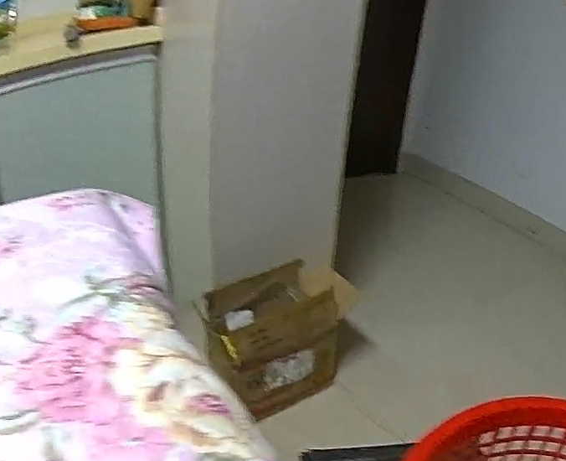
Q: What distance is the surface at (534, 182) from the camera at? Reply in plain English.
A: Roughly 6.2 ft.
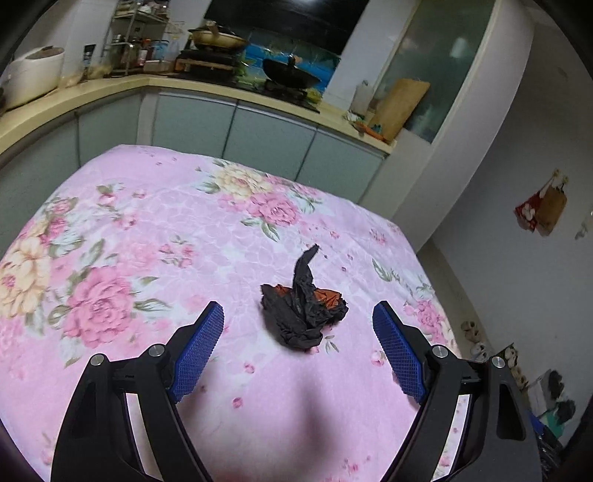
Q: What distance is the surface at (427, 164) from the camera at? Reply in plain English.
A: Roughly 2.5 ft.
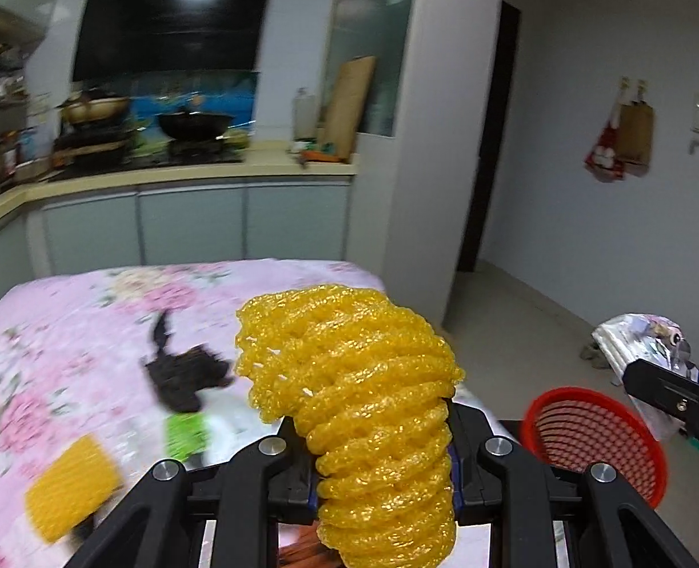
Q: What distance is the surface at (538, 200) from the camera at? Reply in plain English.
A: Roughly 6.5 ft.
